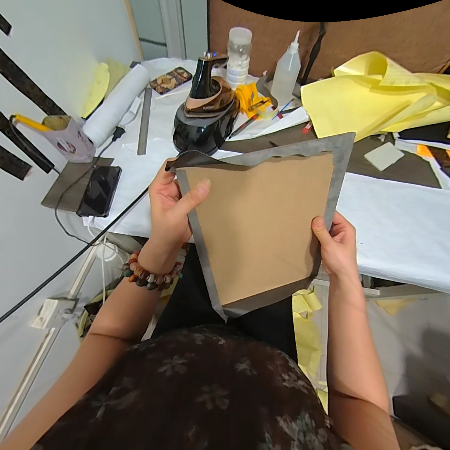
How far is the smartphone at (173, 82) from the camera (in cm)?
76.3
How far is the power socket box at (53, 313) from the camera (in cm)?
65.8
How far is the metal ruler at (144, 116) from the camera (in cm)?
68.1
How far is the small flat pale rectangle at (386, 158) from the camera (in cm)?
63.9
